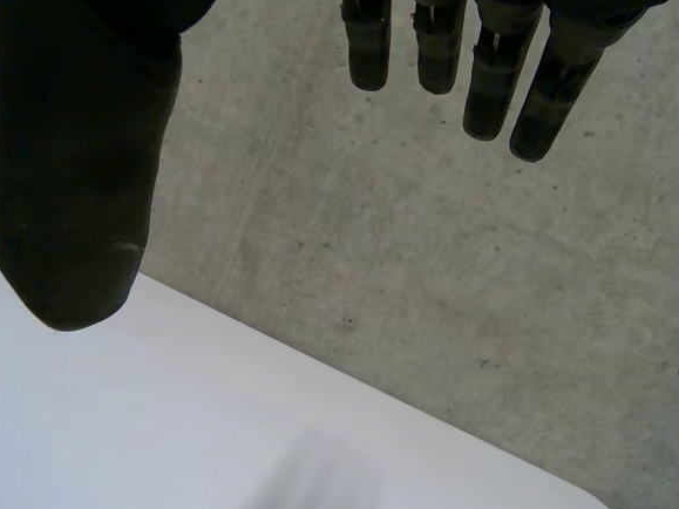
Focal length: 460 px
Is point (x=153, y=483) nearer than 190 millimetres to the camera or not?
nope
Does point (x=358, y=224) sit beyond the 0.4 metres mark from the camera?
yep
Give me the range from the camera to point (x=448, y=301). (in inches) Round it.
26
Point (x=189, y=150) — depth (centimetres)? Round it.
72
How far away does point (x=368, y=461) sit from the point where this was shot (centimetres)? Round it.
51
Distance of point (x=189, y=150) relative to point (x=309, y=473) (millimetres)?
501
